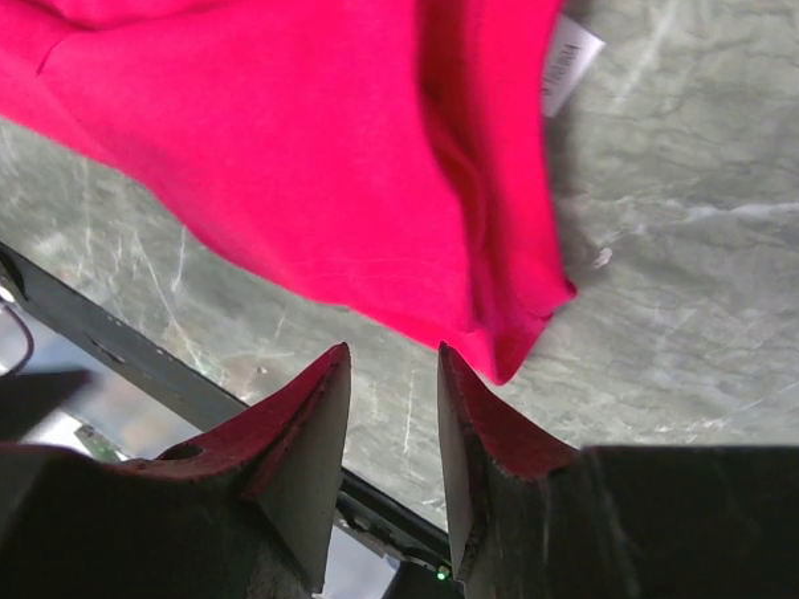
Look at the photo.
How far away along the pointing direction is the red cloth @ (337, 129) from the gripper fingertips? No need to be exact. Tell me briefly. Roughly 3 in ahead of the tips.
How should I move, left or right, to get my gripper in line with the small white label @ (573, 51)? Tell me briefly. Pretty sure it's right.
Does the ray from the fingers go within 0.6 in of the red cloth @ (337, 129)? (Y/N) N.
